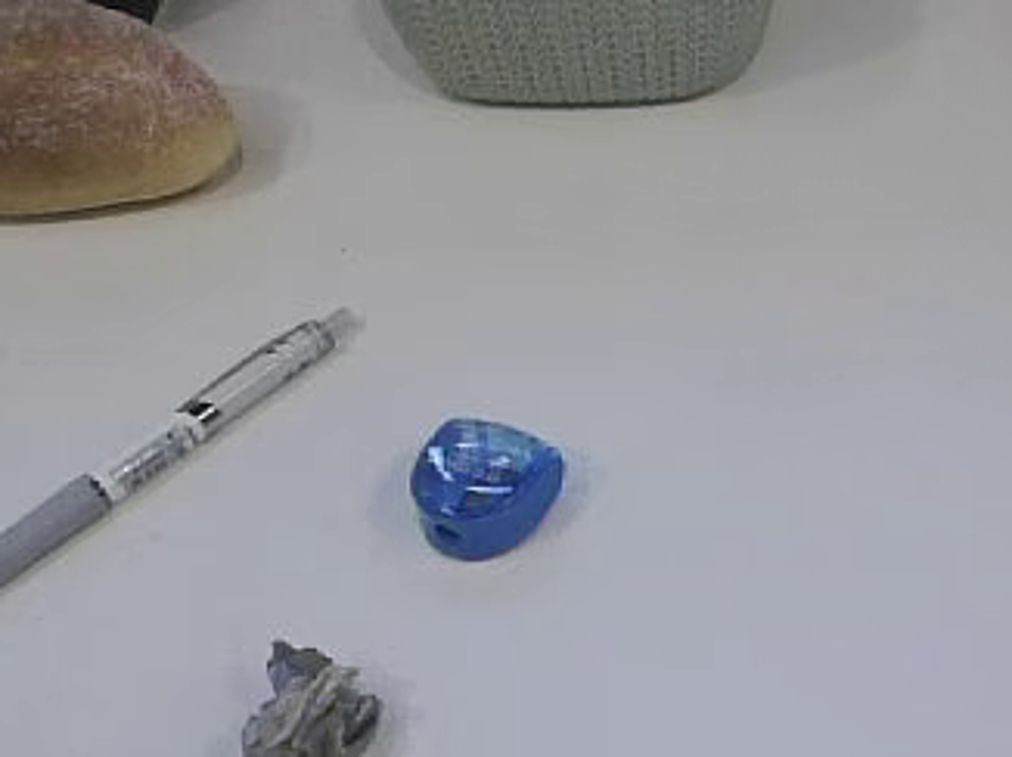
[request] Which horizontal direction in the frame leads the crumpled grey paper @ (305, 724) to the blue sharpener?
A. right
B. left
[reply] A.
[request] Is the blue sharpener less than 6 centimetres in width?
A. No
B. Yes
[reply] B.
[request] Judging by the image, which way, down or up, should the crumpled grey paper @ (305, 724) go to reach the blue sharpener?
A. up
B. down
[reply] A.
